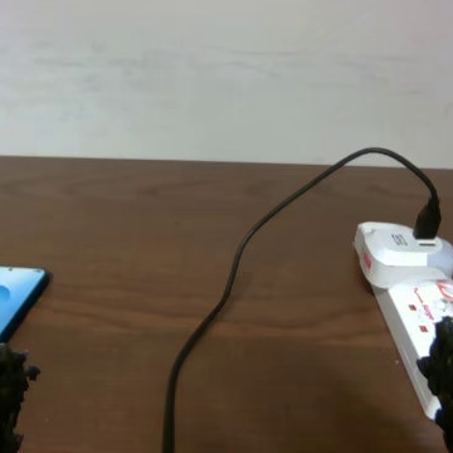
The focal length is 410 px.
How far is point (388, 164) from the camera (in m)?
0.604
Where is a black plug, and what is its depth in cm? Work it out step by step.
Position in the image: (429, 219)
Edge pixels: (423, 238), (434, 198)
Size in pixels = √((434 - 423)² + (238 - 198)²) = 41 px
Physical size ≈ 3.3 cm
Distance from the camera = focal length · physical size / size in pixels = 410 · 3.3 / 41 = 33.0 cm
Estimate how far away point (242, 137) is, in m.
0.588
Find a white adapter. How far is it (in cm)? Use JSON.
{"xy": [407, 264], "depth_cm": 31.7}
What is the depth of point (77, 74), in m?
0.562
